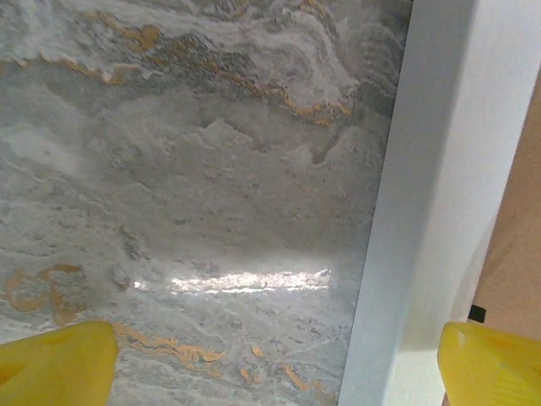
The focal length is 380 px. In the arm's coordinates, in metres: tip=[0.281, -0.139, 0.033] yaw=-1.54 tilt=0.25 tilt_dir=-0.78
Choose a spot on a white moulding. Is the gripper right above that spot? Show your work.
White moulding: pixel (480, 29)
Where the gripper would land: (264, 301)
Error right in the picture ≈ 0.039 m
Error up in the picture ≈ 0.072 m
Picture right, in the arm's axes = (cos(yaw), sin(yaw)) = (cos(-1.54), sin(-1.54)) = (0.031, -1.000)
Picture up, in the arm's axes = (-sin(yaw), cos(yaw)) = (1.000, 0.031)
Move = error right · picture right + error up · picture up = 0.039 · (0.031, -1.000) + 0.072 · (1.000, 0.031) = (0.073, -0.037) m
New position = tip + move = (0.281, -0.139) + (0.073, -0.037) = (0.354, -0.176) m
Length of the move = √(0.073² + (-0.037)²) = 0.082 m
Lined up (within 0.02 m)? 0.082 ≥ 0.02, so no
